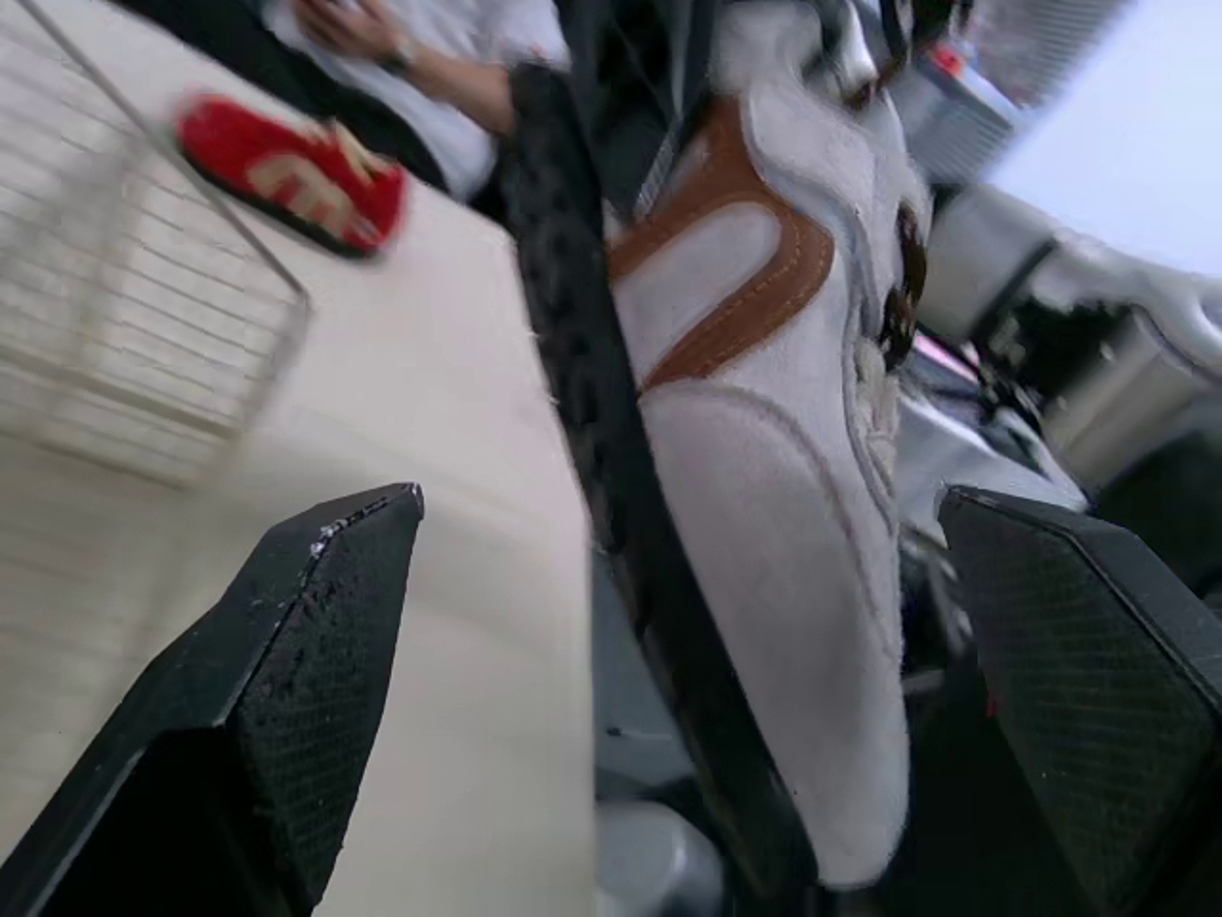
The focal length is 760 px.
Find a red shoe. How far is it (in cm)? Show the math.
Position in the image: (312, 180)
Opposite edges: (265, 211), (311, 130)
Span in pixels = sqrt((311 - 265)^2 + (211 - 130)^2) = 93 px
Actual span ≈ 6.1 cm
Distance = focal length * actual span / span in pixels = 760 * 6.1 / 93 = 49.8 cm
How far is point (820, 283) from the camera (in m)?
0.120
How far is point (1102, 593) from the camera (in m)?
0.069
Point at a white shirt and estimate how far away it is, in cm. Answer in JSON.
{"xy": [468, 29], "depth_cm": 99.1}
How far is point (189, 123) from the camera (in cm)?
46.5
